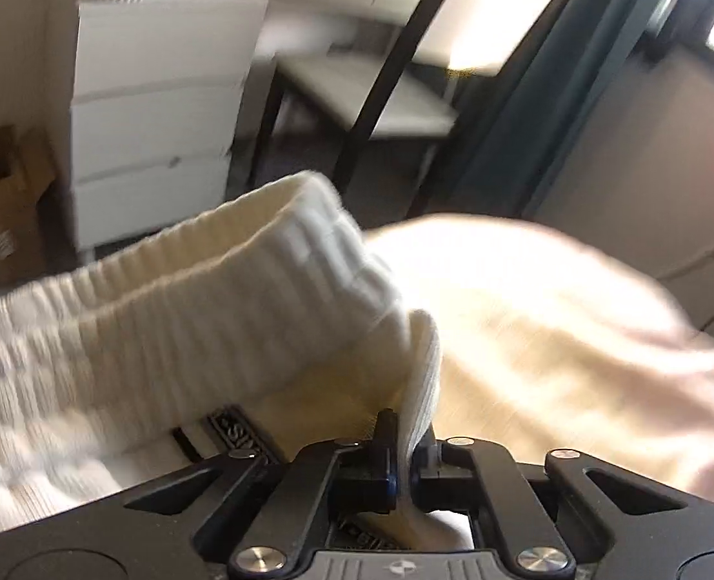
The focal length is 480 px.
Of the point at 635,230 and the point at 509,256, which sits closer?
the point at 509,256

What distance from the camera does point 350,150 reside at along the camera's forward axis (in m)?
1.034

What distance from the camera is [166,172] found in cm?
95.2

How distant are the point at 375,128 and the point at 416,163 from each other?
2.080ft

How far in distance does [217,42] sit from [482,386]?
0.853 m

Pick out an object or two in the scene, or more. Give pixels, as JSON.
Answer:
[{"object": "chair", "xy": [399, 94]}, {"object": "ribbed band", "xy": [218, 307]}]

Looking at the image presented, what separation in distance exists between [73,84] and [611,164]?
143.0 cm

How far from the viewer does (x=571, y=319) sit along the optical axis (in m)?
0.268

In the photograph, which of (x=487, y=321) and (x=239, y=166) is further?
(x=239, y=166)

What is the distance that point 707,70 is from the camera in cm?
100.3

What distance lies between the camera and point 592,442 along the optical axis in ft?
0.681

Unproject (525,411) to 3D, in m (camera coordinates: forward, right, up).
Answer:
(0.215, 0.080, -0.058)

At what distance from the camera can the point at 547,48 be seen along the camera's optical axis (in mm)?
1256

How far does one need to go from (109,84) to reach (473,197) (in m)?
1.180

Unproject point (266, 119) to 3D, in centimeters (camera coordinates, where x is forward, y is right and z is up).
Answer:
(125.9, -25.7, 46.8)

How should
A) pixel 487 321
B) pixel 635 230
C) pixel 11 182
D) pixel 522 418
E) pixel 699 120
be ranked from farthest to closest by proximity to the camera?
pixel 635 230, pixel 699 120, pixel 11 182, pixel 487 321, pixel 522 418

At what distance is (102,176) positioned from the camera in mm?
851

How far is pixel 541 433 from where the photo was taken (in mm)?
207
